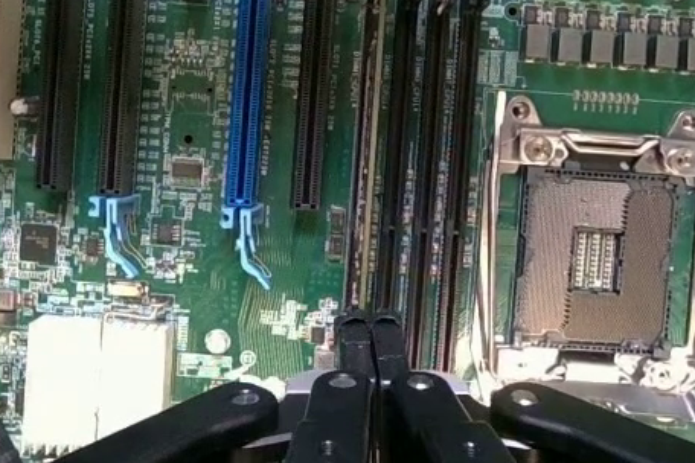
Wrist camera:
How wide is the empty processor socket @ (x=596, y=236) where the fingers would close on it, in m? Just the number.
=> 0.049
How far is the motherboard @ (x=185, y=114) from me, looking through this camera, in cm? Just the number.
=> 19.7
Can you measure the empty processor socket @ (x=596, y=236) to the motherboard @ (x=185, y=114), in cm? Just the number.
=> 14.1
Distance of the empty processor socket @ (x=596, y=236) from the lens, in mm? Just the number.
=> 195
